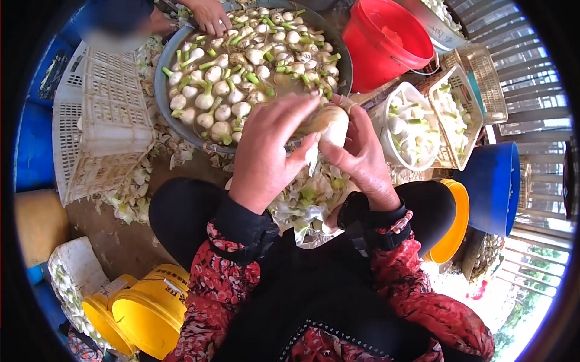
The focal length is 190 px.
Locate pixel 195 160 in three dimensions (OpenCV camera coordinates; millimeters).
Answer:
(-364, -82, 599)

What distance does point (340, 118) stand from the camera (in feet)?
0.752

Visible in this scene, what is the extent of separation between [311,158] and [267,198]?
7.0cm

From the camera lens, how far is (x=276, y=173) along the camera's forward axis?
204mm

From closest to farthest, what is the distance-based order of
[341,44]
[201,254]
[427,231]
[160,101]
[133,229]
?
[201,254], [427,231], [160,101], [341,44], [133,229]

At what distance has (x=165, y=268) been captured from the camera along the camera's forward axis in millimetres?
537

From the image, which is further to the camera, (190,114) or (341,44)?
(341,44)

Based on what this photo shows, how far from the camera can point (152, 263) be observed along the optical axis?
580 millimetres

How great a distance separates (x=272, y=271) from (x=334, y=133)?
11.26 inches

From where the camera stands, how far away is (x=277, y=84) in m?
0.487

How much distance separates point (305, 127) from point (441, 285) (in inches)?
59.99

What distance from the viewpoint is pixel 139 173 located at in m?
0.527

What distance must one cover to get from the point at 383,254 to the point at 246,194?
23.5 centimetres

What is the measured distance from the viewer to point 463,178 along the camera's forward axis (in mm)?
734

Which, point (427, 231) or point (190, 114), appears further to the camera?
point (190, 114)

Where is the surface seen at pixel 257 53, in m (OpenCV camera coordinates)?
(-0.111, -0.384, 0.444)

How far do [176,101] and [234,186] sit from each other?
15.98 inches

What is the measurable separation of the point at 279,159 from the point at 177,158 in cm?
56.9

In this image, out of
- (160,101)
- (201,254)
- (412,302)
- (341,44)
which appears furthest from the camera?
(341,44)

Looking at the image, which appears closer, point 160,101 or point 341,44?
point 160,101

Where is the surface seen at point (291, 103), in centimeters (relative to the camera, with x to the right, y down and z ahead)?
(-0.5, -9.7, 21.1)

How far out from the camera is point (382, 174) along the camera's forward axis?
237mm

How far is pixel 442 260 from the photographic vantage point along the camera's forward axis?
47.7 cm
